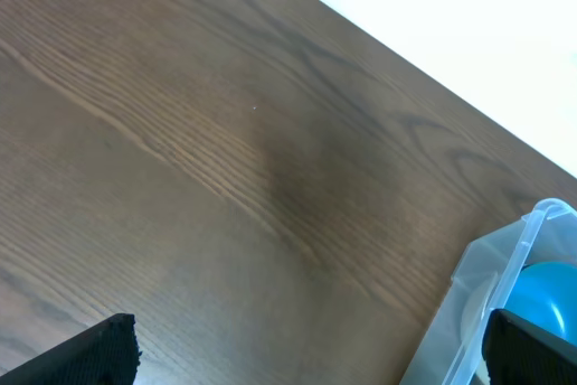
(1) Teleop check — nudging the hand 60 cm forward, would it still be short of the container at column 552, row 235? Answer yes or no.
Solution: No
(2) Does reaching the container mean moving the hand left or right? Answer in a sentence.
Solution: Relative to the end effector, the container falls on the right.
